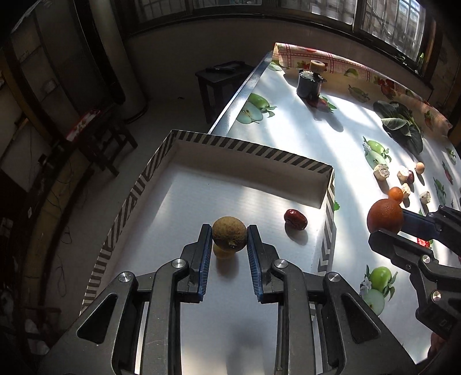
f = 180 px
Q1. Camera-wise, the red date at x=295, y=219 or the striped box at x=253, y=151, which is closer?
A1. red date

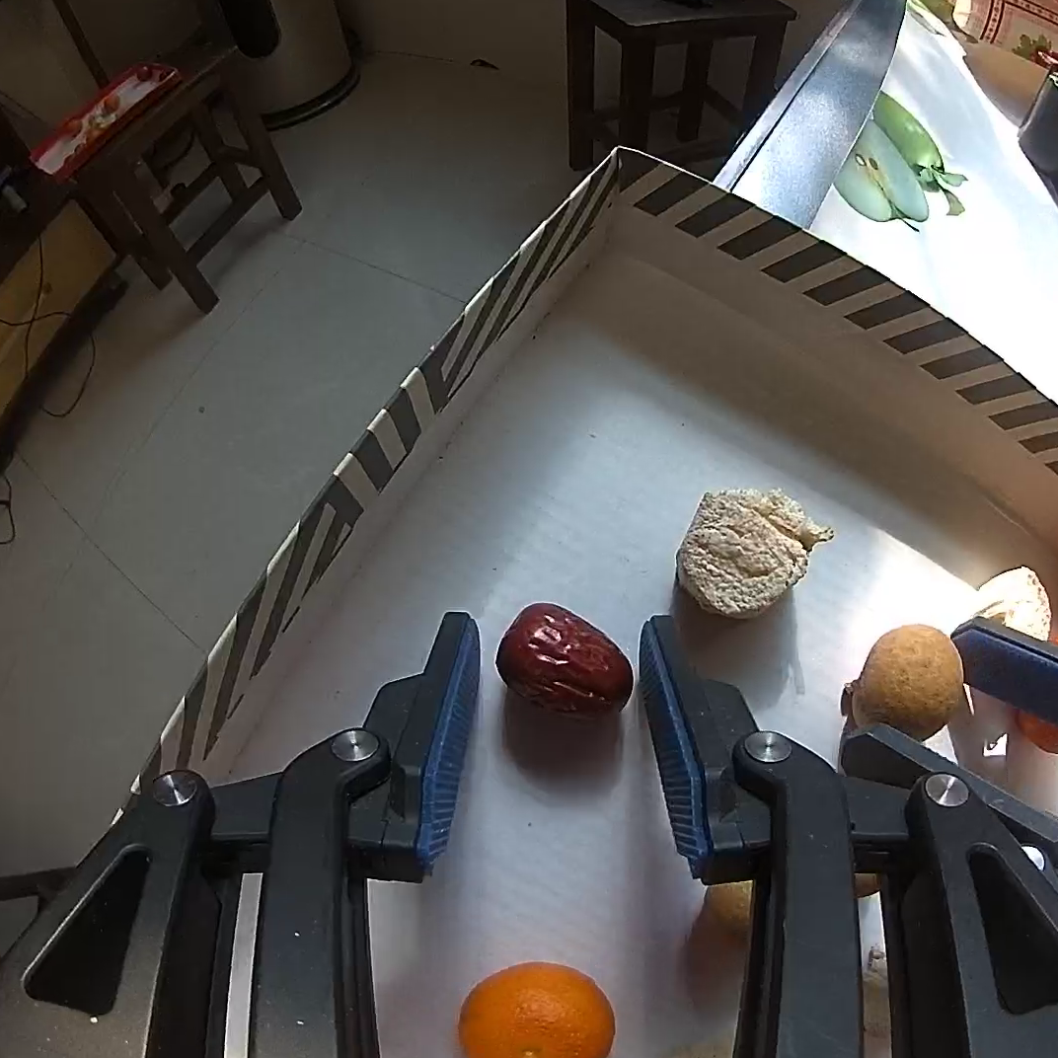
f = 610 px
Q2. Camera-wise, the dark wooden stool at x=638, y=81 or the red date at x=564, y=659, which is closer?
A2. red date

